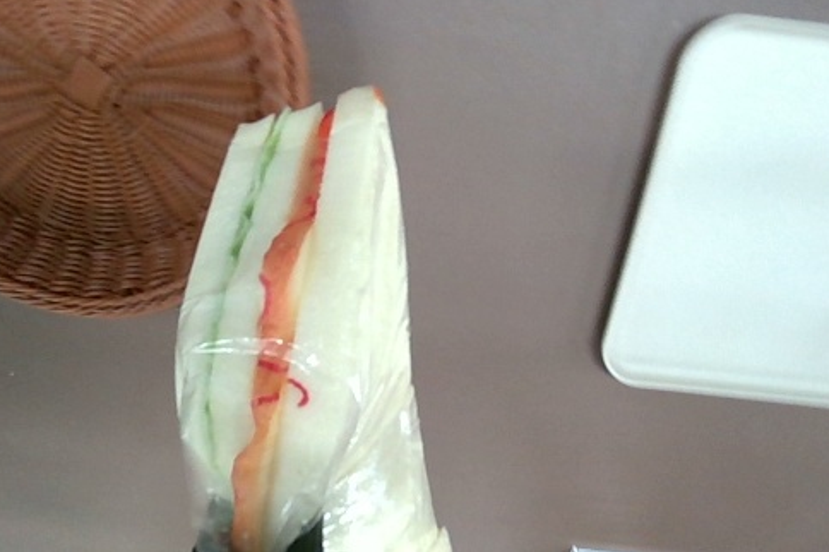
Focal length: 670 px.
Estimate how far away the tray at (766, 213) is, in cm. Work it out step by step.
Actual size ≈ 27.9 cm
Edges: (750, 398), (792, 21)
Size in the image = √((792 − 750)² + (398 − 21)²) = 379 px
Depth = focal length × actual size ÷ size in the image = 670 × 27.9 ÷ 379 = 49.3 cm
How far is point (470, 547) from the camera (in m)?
0.595
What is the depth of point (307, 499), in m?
0.131
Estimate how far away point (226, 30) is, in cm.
41.7
